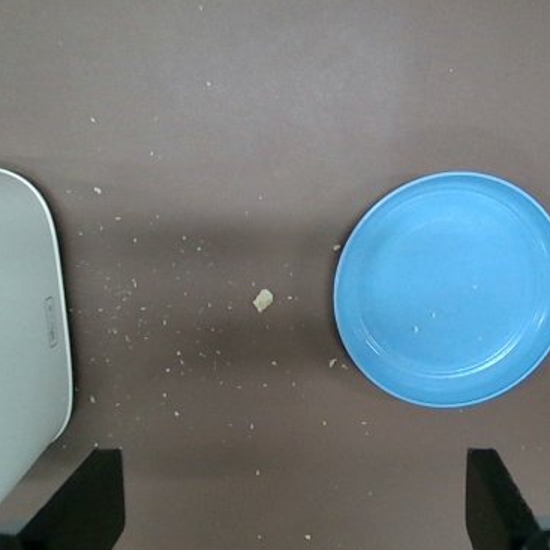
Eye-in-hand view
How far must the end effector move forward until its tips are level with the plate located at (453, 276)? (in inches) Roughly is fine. 13 inches.
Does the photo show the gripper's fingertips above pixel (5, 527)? Yes.
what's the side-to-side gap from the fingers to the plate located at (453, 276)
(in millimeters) 111 millimeters to the right.
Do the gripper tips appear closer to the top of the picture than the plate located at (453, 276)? No.
